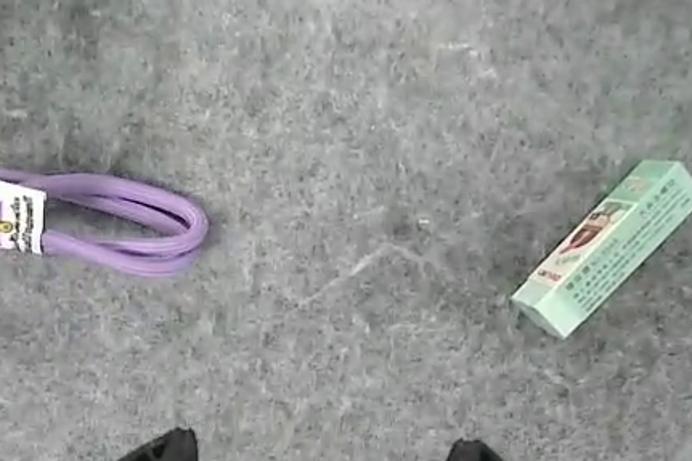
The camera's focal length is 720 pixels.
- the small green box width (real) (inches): 0.9
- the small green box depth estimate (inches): 8.5
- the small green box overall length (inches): 2.4
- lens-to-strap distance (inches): 9.2
